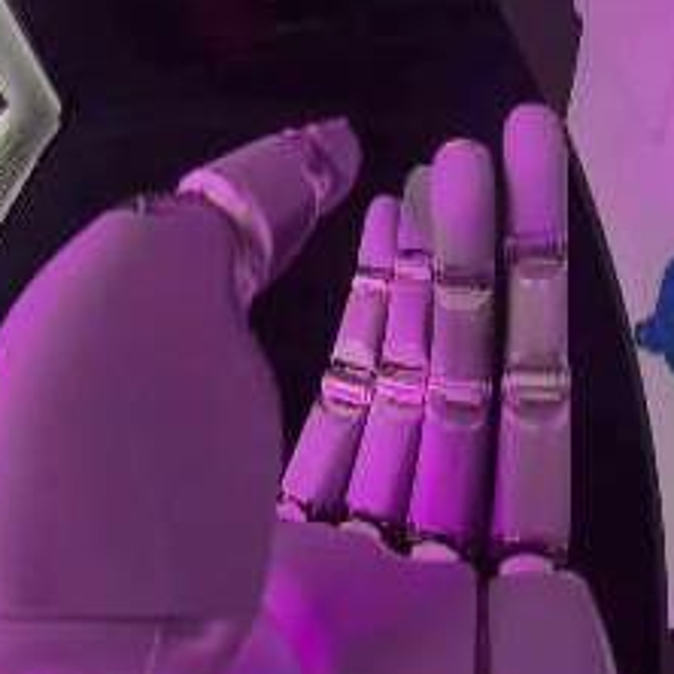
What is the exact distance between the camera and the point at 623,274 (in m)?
0.30

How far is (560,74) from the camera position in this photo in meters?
0.39

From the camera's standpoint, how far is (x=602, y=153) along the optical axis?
12.61 inches

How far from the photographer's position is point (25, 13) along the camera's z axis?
1.08 meters

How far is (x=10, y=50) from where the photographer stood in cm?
105.1

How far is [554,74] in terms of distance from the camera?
1.346 feet

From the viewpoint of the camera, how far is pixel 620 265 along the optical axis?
306 millimetres
